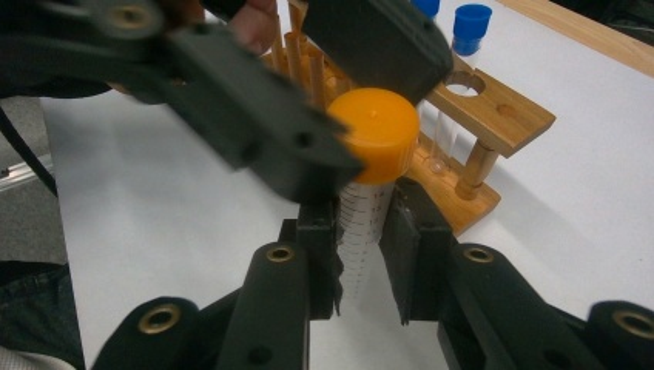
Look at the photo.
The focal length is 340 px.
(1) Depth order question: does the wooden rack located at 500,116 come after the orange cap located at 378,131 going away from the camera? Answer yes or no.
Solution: yes
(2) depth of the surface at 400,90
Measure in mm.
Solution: 88 mm
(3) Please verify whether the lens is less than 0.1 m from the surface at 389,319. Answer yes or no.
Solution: no
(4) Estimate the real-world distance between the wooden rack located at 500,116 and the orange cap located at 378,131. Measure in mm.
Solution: 135 mm
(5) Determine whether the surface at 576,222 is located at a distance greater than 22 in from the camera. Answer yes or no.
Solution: no
